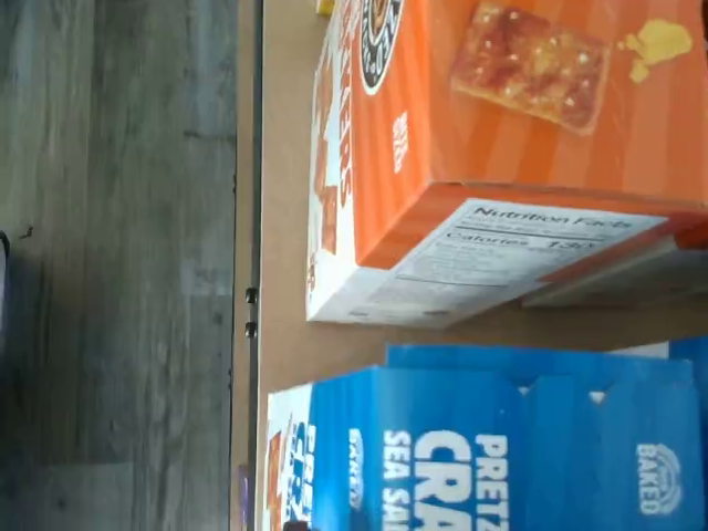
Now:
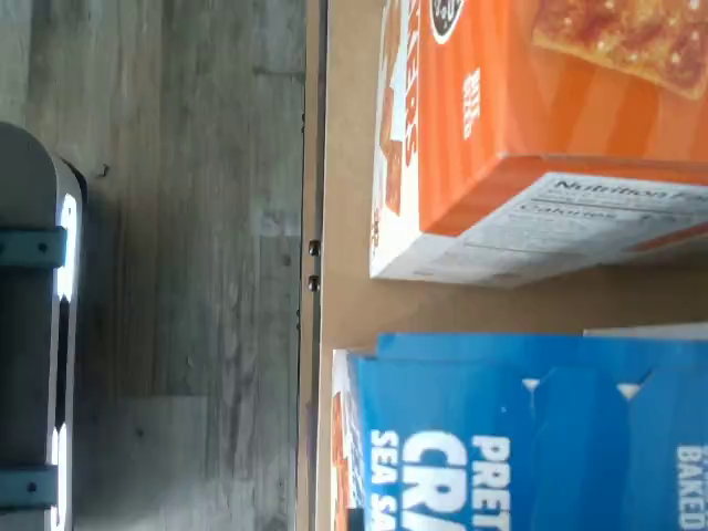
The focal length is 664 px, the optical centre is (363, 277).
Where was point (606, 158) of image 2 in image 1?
[516, 185]
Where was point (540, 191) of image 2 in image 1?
[463, 218]
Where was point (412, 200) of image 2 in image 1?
[347, 237]
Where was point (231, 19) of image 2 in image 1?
[162, 83]
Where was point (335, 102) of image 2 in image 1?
[271, 155]
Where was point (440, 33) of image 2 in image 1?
[371, 86]
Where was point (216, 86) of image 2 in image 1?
[146, 148]
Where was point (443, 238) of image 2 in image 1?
[377, 271]
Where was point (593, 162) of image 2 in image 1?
[505, 188]
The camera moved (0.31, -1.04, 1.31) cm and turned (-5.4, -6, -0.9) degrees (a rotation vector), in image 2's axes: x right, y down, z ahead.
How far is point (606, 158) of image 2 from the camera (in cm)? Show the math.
Match in image 1: (516, 185)
Lens distortion: small
Corrected for the turn = (516, 185) rotated by (5.4, 6, 0.9) degrees = (597, 119)
Shift in y = 119 - 158 = -39 px
Pixels from centre = 119 - 277 = -158 px
Depth = (focal length * move down - pixels from centre * move ahead) / shift = (664 * (-1.04) - (-158) * 1.31) / (-39) = (-690.56 - (-206.98)) / (-39) = -483.58 / (-39) = 12.4 cm
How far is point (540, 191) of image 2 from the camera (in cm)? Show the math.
Match in image 1: (463, 218)
Lens distortion: small
Corrected for the turn = (463, 218) rotated by (5.4, 6, 0.9) degrees = (539, 154)
Shift in y = 154 - 191 = -37 px
Pixels from centre = 154 - 277 = -123 px
Depth = (focal length * move down - pixels from centre * move ahead) / shift = (664 * (-1.04) - (-123) * 1.31) / (-37) = (-690.56 - (-161.13)) / (-37) = -529.43 / (-37) = 14.3 cm
